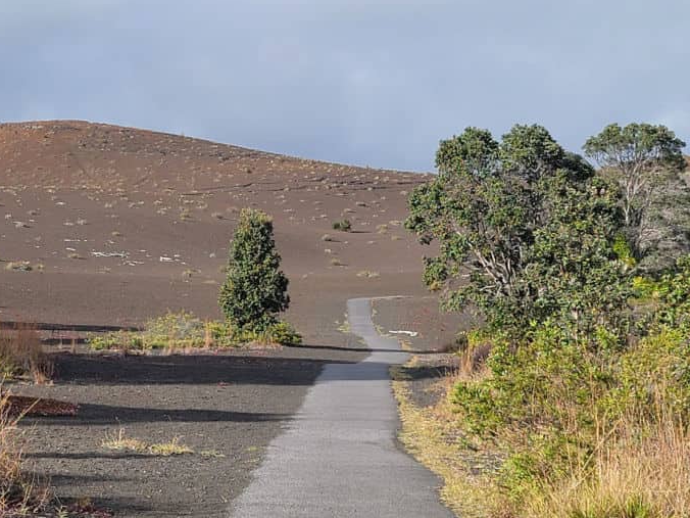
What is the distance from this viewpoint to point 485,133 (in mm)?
23513

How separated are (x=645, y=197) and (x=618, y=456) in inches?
1371

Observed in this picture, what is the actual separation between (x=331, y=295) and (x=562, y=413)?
4938cm

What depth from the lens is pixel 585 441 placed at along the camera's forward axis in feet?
27.2

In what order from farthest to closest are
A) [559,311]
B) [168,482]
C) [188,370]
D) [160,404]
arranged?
[188,370]
[160,404]
[559,311]
[168,482]

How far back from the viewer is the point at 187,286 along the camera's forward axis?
5442cm

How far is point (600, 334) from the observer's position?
9466 millimetres

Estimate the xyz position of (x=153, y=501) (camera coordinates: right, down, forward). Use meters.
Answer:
(-1.59, 2.01, 8.38)

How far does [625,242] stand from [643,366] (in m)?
3.27

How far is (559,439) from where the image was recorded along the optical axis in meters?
8.31

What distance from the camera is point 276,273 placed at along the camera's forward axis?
110ft

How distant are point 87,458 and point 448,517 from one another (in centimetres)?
431

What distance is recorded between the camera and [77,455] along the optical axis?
1073 cm

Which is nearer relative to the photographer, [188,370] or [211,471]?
[211,471]

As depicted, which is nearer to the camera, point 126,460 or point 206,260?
point 126,460

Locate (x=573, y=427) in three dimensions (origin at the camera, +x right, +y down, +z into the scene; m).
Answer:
(1.89, 1.40, 8.68)

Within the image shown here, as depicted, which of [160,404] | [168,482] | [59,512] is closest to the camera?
[59,512]

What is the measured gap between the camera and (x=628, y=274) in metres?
12.7

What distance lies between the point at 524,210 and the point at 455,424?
26.4 feet

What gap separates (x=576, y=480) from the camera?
299 inches

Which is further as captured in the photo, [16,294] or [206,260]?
[206,260]

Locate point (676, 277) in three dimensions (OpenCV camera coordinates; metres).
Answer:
(2.74, 0.15, 8.69)

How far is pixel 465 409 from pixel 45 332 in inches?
966
